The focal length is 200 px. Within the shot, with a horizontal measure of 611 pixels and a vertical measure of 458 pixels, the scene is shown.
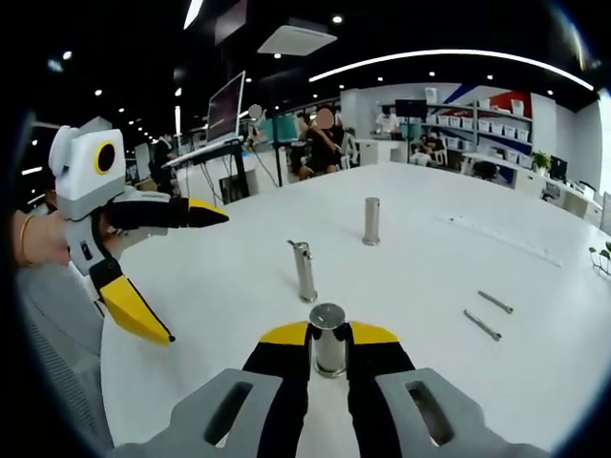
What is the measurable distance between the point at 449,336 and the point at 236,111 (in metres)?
0.738

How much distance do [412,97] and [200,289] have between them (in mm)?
6178

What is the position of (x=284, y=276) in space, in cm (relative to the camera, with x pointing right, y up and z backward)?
(-4.1, -5.2, -23.3)

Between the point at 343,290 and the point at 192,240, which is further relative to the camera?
the point at 192,240

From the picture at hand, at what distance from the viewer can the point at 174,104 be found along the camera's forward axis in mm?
3072

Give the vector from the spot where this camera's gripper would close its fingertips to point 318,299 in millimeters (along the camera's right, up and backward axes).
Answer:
(-5, -6, -72)

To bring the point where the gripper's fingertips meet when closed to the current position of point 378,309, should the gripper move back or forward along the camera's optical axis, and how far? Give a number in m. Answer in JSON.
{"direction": "forward", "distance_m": 0.052}

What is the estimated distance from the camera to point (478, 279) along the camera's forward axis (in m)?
0.186

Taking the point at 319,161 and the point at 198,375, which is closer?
the point at 198,375

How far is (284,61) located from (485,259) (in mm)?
4615

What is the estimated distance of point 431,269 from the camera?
0.219 m

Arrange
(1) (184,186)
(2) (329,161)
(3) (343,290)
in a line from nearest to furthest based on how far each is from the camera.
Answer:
(3) (343,290)
(1) (184,186)
(2) (329,161)

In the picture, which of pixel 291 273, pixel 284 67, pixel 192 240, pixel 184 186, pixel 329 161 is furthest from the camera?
pixel 284 67

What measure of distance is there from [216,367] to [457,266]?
0.945ft

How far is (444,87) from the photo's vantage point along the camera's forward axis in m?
3.568

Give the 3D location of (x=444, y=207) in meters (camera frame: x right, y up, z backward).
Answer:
(0.280, 0.056, -0.387)

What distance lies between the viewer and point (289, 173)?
7.385ft

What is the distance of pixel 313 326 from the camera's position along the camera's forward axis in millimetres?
103

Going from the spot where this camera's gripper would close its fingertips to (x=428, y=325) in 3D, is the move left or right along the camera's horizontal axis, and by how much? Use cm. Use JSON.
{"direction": "right", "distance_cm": 9.5}

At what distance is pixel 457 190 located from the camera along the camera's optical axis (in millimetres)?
507

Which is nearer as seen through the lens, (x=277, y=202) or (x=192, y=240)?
(x=192, y=240)

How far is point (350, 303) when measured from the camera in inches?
7.40

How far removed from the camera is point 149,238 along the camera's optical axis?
36.3 centimetres

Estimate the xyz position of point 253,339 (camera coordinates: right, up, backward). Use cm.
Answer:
(-5.8, -9.5, -15.5)

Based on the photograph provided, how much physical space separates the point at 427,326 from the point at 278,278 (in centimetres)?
17.0

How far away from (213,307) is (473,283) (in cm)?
29.8

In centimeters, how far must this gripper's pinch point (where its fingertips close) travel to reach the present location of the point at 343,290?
8.3
